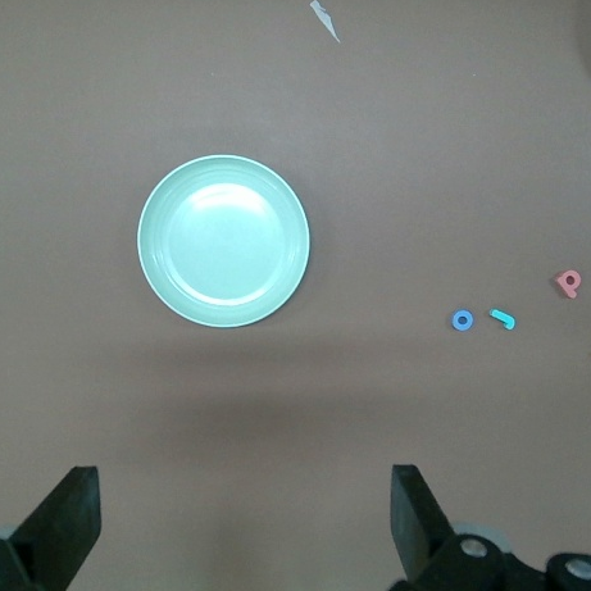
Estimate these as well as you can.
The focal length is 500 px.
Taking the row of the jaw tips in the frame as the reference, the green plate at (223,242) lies above it.
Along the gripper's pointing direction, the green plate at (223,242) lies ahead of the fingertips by 434 mm.
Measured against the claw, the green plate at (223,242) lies left.
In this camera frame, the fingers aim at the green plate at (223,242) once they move up.
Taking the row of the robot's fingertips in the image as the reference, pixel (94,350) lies above it.
